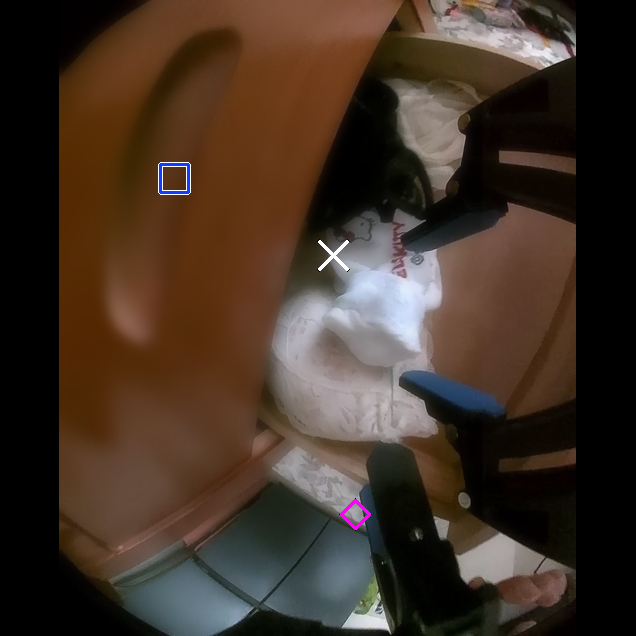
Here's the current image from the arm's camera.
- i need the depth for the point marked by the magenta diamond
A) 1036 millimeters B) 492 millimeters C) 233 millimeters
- B
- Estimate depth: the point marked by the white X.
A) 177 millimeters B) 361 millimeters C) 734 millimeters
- A
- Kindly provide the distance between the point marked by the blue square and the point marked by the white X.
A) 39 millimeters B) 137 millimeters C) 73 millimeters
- B
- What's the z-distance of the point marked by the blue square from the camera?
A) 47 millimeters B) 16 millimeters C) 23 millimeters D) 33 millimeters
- A
